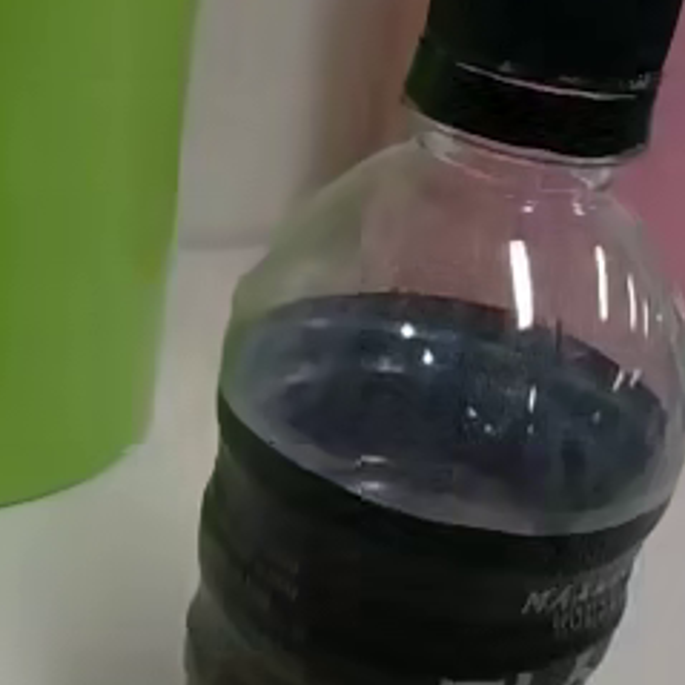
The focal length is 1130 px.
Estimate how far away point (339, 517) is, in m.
0.14
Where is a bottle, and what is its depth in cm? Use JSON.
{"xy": [428, 517], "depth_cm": 14.1}
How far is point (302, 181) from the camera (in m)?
0.51
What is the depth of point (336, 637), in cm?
15.3
